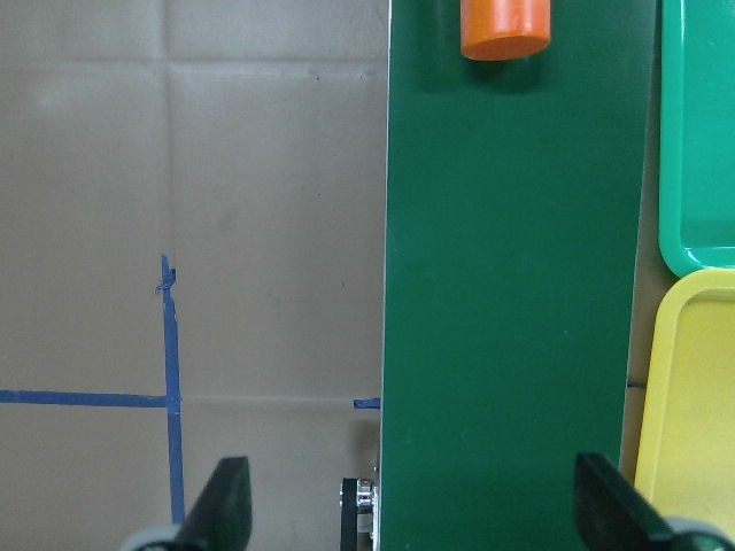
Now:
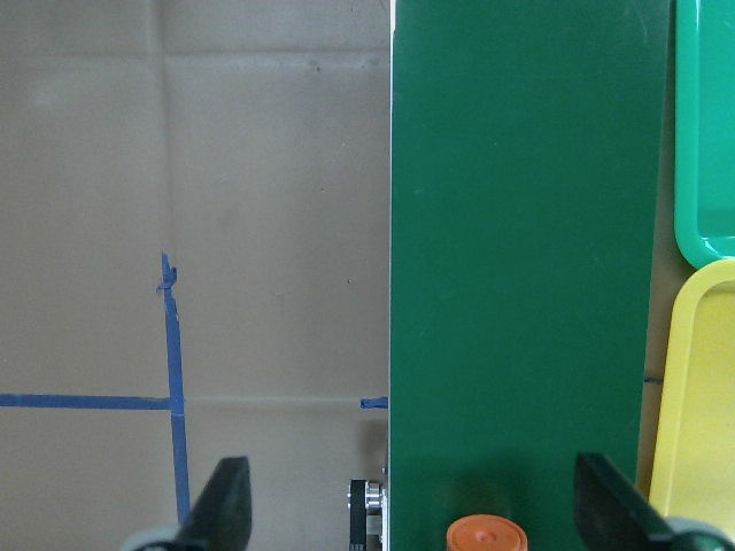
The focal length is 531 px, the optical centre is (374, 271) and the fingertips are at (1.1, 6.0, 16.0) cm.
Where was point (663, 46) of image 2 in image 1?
[648, 63]
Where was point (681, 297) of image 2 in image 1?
[664, 306]
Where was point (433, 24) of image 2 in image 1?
[428, 44]
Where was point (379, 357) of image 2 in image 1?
[372, 359]
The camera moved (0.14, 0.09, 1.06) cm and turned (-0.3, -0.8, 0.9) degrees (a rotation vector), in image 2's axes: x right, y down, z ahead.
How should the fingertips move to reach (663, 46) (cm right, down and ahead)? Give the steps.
Match in image 1: (648, 63)
Lens distortion: small
With the camera's turn undone = (648, 63) rotated by (0.3, 0.8, -0.9) degrees = (655, 54)
Shift in x = 655 - 663 = -8 px, too small to triangulate
Depth by eye ~ 28.4 cm
Right of the camera = (x - centre x) * depth / focal length = (663 - 374) * 28.4 / 531 = 15.5 cm
Down from the camera = (y - centre y) * depth / focal length = (46 - 271) * 28.4 / 531 = -12.0 cm
From the fingertips = (right, down, depth) - fingertips = (15.5, -12.0, 28.4) - (1.1, 6.0, 16.0) = (14.4, -18.0, 12.4) cm
Between the fingers? no
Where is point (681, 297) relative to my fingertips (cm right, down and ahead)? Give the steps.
Match in image 1: (664, 306)
Lens distortion: small
With the camera's turn undone = (664, 306) rotated by (0.3, 0.8, -0.9) degrees = (674, 299)
Shift in x = 674 - 681 = -7 px, too small to triangulate
Depth by eye ~ 34.1 cm
Right of the camera = (x - centre x) * depth / focal length = (681 - 374) * 34.1 / 531 = 19.7 cm
Down from the camera = (y - centre y) * depth / focal length = (297 - 271) * 34.1 / 531 = 1.7 cm
From the fingertips = (right, down, depth) - fingertips = (19.7, 1.7, 34.1) - (1.1, 6.0, 16.0) = (18.6, -4.3, 18.1) cm
Between the fingers? no
